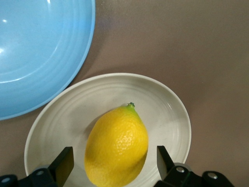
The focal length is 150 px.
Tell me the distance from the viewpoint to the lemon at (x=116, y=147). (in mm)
131 mm

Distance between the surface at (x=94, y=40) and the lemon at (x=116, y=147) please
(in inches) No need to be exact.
4 in

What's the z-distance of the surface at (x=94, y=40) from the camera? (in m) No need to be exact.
0.16 m

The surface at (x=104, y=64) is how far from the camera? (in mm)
167 mm

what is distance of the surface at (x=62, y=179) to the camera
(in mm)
123 mm

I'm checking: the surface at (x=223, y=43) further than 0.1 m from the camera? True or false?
true

